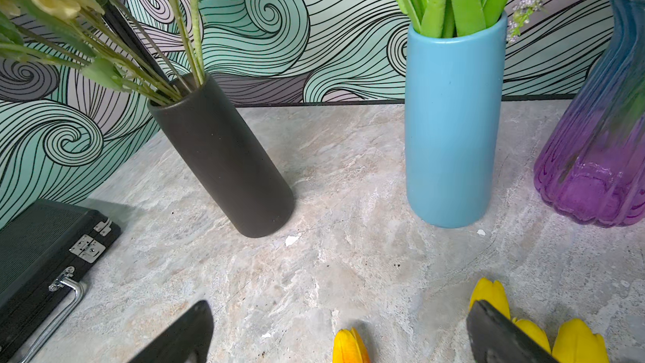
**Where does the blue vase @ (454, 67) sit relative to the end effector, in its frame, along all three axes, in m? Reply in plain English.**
Move the gripper 0.090m to the right, 0.062m up and 0.152m forward.

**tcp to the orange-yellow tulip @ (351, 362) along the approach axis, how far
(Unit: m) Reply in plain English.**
0.075m ahead.

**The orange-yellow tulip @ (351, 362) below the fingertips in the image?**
Yes.

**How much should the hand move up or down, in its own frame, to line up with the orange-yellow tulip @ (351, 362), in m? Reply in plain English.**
For the arm to point straight at the orange-yellow tulip @ (351, 362), its up/down shift in the gripper's frame is 0.165m down.

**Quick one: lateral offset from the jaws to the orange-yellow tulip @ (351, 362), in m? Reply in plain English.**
0.013m to the right, roughly.

